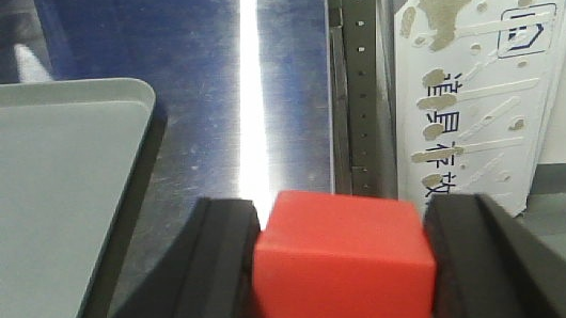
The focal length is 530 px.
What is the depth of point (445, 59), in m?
0.901
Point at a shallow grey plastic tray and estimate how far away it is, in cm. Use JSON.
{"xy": [72, 136], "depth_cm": 38.3}
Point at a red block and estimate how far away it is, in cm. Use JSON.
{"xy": [345, 266], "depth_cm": 9.4}
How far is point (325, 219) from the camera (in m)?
0.107
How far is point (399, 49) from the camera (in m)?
0.880
